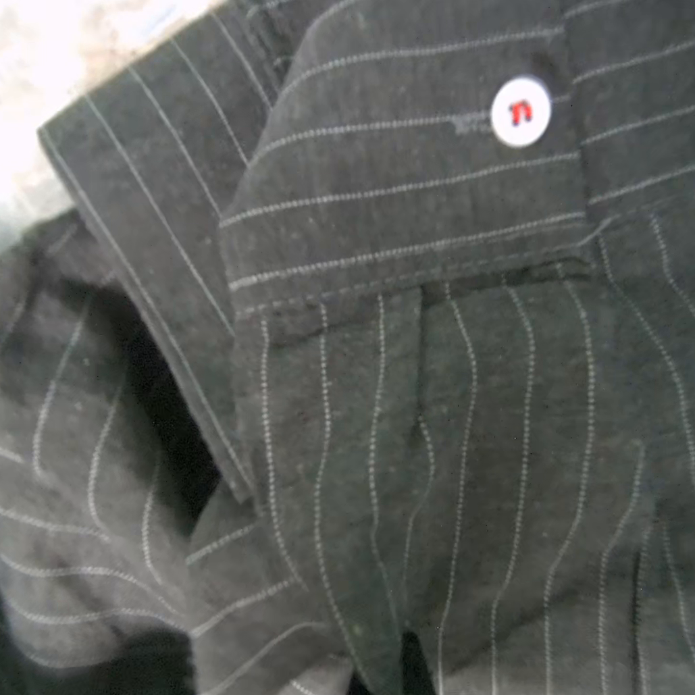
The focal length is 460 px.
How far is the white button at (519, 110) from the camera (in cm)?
8.4
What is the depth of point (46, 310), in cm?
9.7
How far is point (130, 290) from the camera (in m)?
0.096
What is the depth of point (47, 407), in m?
0.093
